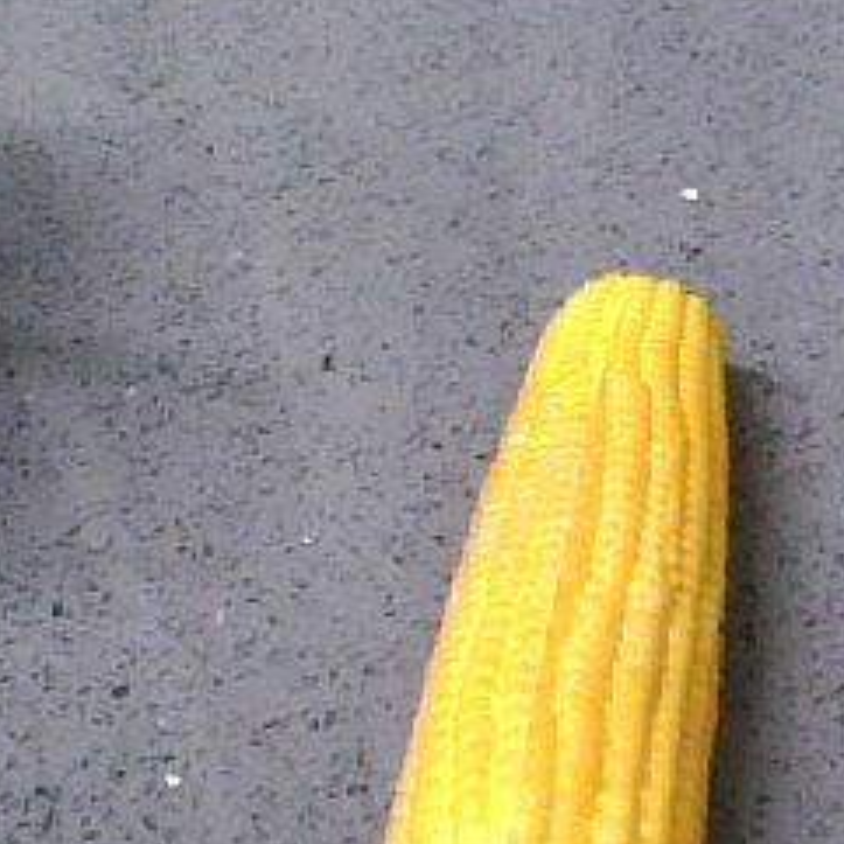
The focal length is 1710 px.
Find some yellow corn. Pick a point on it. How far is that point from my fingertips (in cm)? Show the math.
Where the fingertips would meet: at (486, 674), depth ≈ 11.7 cm
Yellow corn: at (544, 842), depth ≈ 26.5 cm
Ahead = object depth − fingertip depth = 26.5 − 11.7 = 14.8 cm
Right of the fingertips ≈ 1.0 cm
Down from the fingertips ≈ 6.6 cm
Distance = √(ahead² + right² + down²) = √(14.8² + 1.0² + 6.6²) = 16.2 cm
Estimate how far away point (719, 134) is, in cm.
47.1
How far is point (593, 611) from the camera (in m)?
0.295
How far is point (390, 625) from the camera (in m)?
0.354
